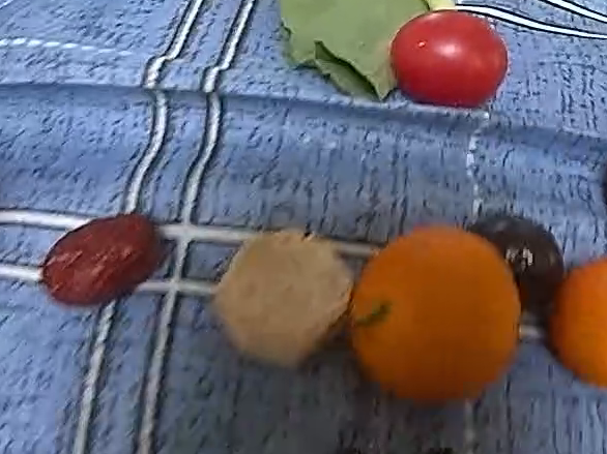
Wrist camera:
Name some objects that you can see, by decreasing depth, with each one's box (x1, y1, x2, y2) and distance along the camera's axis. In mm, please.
red cherry tomato: [391, 9, 508, 108]; 164 mm
dried red date: [41, 213, 163, 305]; 133 mm
beige mushroom piece: [212, 231, 353, 368]; 130 mm
orange fruit: [349, 226, 521, 402]; 120 mm

